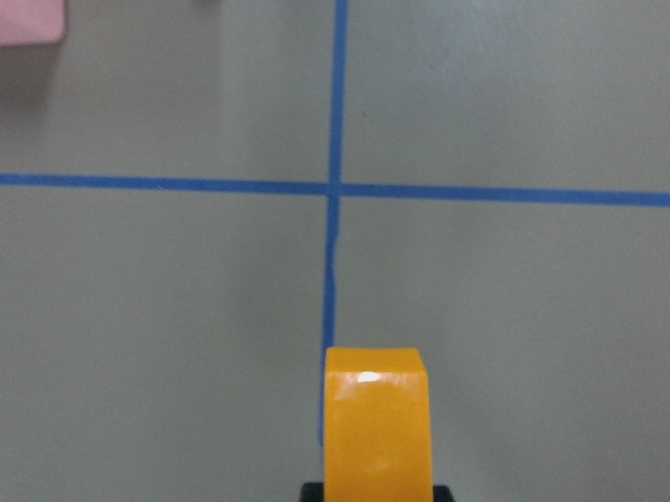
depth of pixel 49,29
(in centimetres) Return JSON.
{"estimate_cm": 38.1}

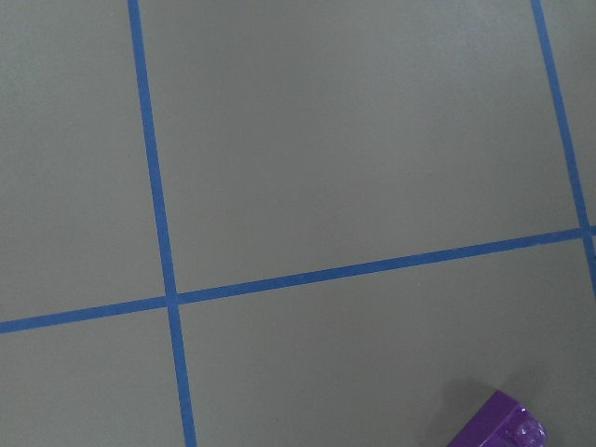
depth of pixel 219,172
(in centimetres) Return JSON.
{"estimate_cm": 40.9}

